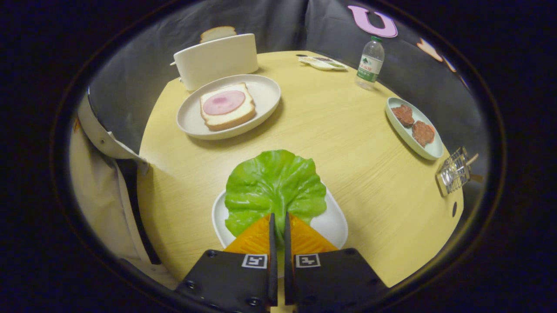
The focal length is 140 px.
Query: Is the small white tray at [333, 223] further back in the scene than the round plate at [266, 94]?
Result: No
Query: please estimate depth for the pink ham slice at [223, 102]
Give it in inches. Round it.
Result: 8 in
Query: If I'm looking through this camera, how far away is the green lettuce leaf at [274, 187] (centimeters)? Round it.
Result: 14 cm
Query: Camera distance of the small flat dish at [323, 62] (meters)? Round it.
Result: 0.37 m
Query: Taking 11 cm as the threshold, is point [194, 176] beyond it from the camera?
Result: Yes
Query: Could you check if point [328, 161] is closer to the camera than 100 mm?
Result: No
